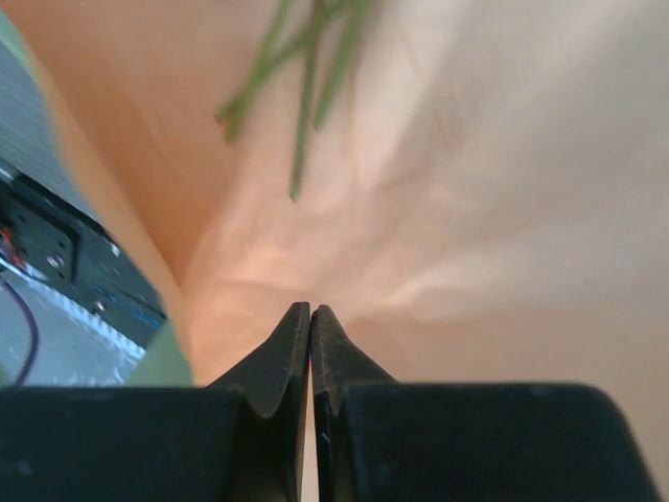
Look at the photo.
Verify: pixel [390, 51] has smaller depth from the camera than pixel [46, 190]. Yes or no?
Yes.
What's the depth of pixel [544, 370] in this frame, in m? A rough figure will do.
Its depth is about 0.25 m.
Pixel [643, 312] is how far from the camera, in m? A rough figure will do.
Maybe 0.22 m.
